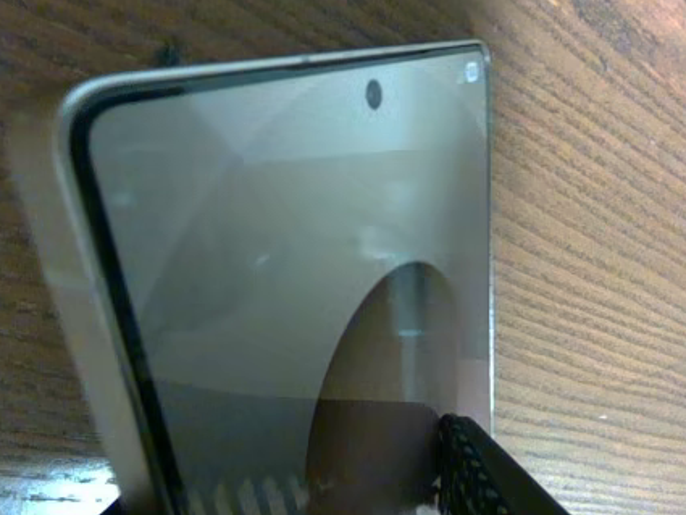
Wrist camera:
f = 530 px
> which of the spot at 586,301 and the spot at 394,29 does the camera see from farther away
the spot at 586,301
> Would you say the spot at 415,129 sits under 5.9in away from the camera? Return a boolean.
true
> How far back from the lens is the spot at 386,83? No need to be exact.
around 3in
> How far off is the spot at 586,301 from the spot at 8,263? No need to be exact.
around 5in
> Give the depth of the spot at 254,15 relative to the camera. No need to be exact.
around 3in
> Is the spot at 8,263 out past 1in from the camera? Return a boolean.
true
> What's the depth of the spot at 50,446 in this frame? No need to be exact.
around 3in
